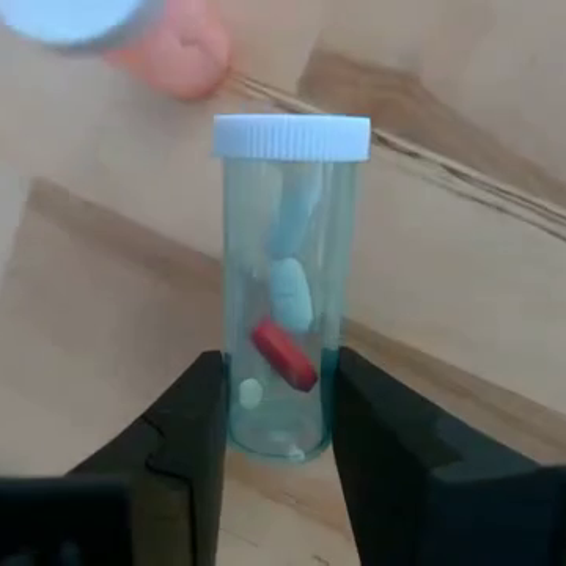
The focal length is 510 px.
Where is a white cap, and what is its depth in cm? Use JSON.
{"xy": [253, 135], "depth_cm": 8.3}
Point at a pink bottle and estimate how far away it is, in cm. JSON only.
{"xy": [186, 60], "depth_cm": 11.0}
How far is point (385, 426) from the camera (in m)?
0.071
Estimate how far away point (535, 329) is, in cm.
12.1
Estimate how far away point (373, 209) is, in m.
0.123
